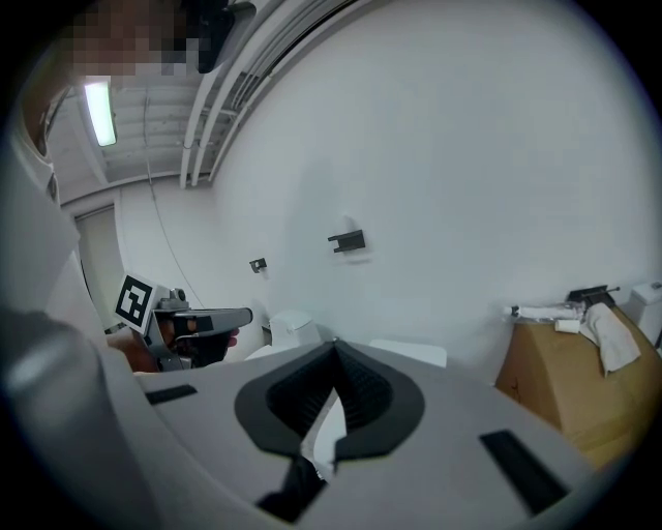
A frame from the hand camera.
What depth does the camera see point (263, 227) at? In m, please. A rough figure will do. 1.35 m
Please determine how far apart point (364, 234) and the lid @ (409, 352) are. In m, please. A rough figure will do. 0.64 m
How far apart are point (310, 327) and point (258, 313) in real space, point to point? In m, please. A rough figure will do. 1.07 m
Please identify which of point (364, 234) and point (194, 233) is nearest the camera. Point (364, 234)
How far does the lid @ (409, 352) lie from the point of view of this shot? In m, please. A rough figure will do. 0.67 m
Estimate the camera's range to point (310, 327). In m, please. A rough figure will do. 1.05 m
